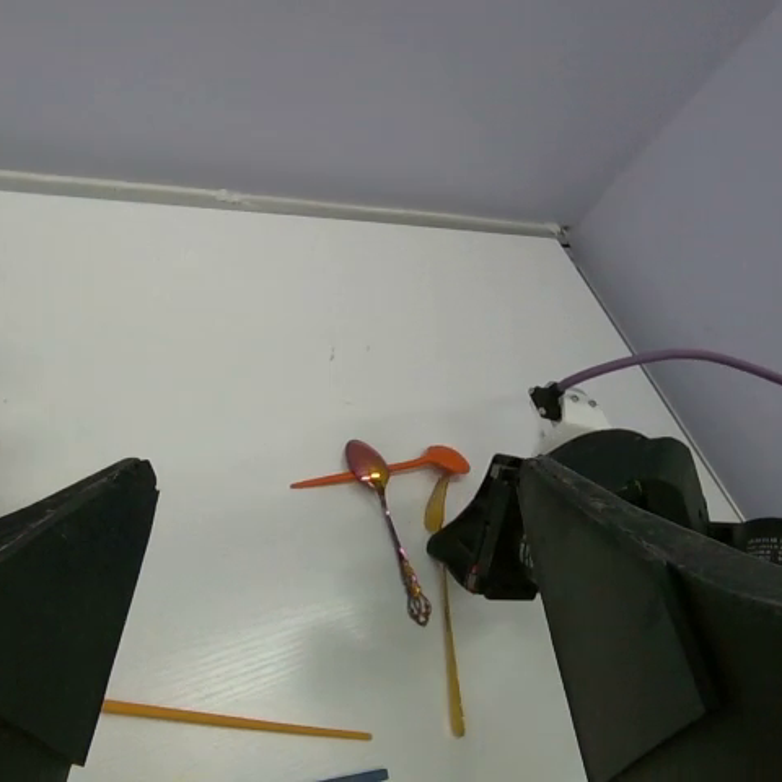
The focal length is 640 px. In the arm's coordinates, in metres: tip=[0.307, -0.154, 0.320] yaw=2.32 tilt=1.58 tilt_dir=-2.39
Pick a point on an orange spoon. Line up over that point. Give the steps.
Orange spoon: pixel (440, 456)
Where the gripper would land: (134, 739)
Gap right in the image ≈ 0.214 m
Gap up in the image ≈ 0.246 m
Image right, in the arm's axes = (cos(yaw), sin(yaw)) = (cos(2.32), sin(2.32)) = (-0.681, 0.732)
Image up, in the arm's axes = (-sin(yaw), cos(yaw)) = (-0.732, -0.681)
Move = gap right * image right + gap up * image up = 0.214 * (-0.681, 0.732) + 0.246 * (-0.732, -0.681) = (-0.326, -0.011) m
Target = tip + move = (0.307, -0.154) + (-0.326, -0.011) = (-0.019, -0.165) m
Distance to move = sqrt((-0.326)^2 + (-0.011)^2) = 0.326 m
Lined up before moving (within 0.02 m)? 0.326 >= 0.02, so no
